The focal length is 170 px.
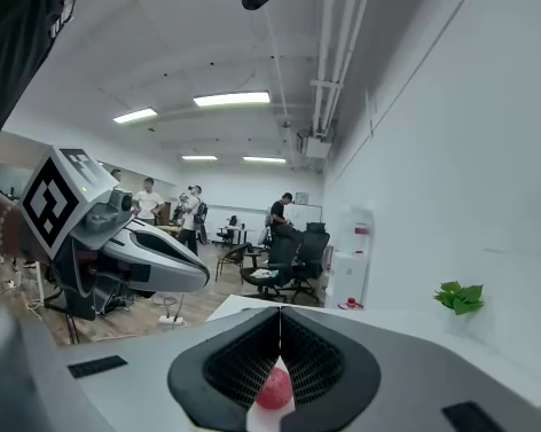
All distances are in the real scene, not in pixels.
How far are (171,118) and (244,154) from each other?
2.084 meters

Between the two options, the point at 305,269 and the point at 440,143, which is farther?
the point at 305,269

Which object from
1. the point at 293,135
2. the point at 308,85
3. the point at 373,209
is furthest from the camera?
the point at 293,135

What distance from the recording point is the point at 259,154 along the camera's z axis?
4.583 metres

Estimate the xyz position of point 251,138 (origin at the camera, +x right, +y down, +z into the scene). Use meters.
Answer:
(-0.501, -1.974, 4.178)

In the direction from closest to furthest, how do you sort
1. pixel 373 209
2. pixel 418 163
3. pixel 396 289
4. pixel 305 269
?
1. pixel 418 163
2. pixel 396 289
3. pixel 373 209
4. pixel 305 269

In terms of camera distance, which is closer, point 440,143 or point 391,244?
point 440,143

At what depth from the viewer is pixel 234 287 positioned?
2548mm

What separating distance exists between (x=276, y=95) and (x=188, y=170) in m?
3.626

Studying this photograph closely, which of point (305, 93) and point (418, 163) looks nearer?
point (418, 163)

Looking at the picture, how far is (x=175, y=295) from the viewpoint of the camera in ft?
6.469

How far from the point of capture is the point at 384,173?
1.239 m

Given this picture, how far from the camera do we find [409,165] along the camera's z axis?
875mm

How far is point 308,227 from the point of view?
8.422ft

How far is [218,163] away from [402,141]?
15.754 ft

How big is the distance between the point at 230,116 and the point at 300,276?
3.268 m

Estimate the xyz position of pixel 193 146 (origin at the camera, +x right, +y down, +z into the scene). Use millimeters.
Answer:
(-2279, -2027, 4693)

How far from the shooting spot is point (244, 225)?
4.716 meters

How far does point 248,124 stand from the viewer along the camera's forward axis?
3618 mm

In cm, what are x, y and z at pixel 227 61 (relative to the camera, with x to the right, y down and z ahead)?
(-72.0, -238.7, 213.9)

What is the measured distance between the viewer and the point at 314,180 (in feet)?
14.482

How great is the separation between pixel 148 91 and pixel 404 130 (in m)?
4.298

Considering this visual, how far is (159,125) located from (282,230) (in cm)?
420.6
